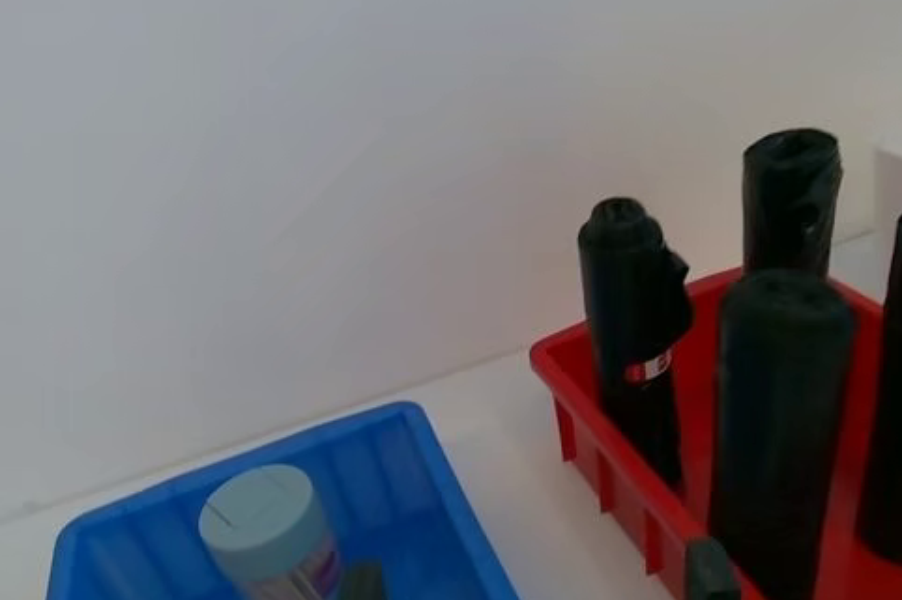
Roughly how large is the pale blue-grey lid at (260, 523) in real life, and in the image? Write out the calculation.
True size ~ 4.6 cm
Edge pixels: (206, 545), (317, 501)
Size in pixels = sqrt((317 - 206)**2 + (545 - 501)**2) = 119 px
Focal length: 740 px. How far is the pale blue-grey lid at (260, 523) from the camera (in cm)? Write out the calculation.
Distance = focal length * true size / size in pixels = 740 * 4.6 / 119 = 28.6 cm
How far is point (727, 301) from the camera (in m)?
0.242
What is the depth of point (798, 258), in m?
0.347
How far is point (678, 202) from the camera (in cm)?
51.6
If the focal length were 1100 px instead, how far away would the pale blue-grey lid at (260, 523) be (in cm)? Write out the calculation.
Distance = focal length * true size / size in pixels = 1100 * 4.6 / 119 = 42.5 cm
